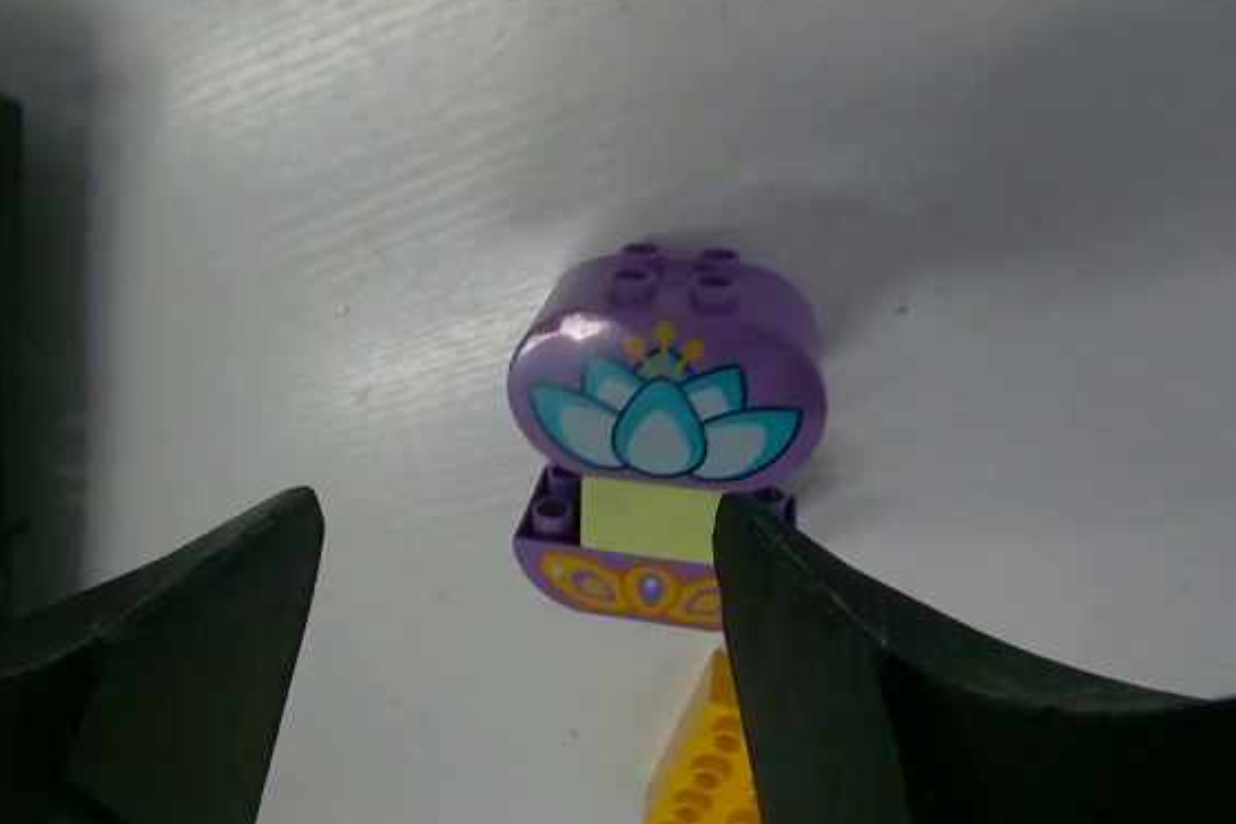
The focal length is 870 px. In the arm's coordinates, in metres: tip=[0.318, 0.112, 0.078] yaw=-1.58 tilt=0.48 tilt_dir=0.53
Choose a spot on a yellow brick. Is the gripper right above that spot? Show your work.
Yellow brick: at (701, 774)
Spot straight below the gripper: (564, 421)
Error right in the picture ~ 0.035 m
Error up in the picture ~ -0.113 m
Picture right, in the arm's axes = (cos(yaw), sin(yaw)) = (cos(-1.58), sin(-1.58)) = (-0.009, -1.000)
Picture up, in the arm's axes = (-sin(yaw), cos(yaw)) = (1.000, -0.009)
Move = error right * picture right + error up * picture up = 0.035 * (-0.009, -1.000) + (-0.113) * (1.000, -0.009) = (-0.113, -0.034) m
New position = tip + move = (0.318, 0.112) + (-0.113, -0.034) = (0.205, 0.078) m
Distance to move = sqrt((-0.113)**2 + (-0.034)**2) = 0.118 m
Lined up (within 0.02 m)? 0.118 >= 0.02, so no
